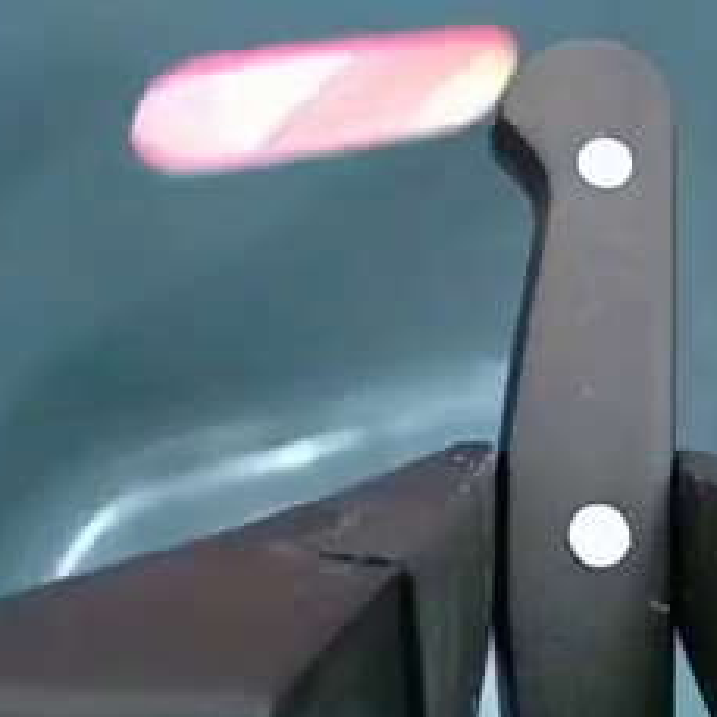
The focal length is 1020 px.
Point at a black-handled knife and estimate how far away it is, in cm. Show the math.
Location: (587, 345)
Edges: (505, 457), (674, 457)
Size in the image = 674 - 505 = 169 px
Real size: about 1.7 cm
Depth = focal length * real size / size in the image = 1020 * 1.7 / 169 = 10.3 cm
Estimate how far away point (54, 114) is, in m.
0.134
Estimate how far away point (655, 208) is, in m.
0.110
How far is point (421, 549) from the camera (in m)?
0.066
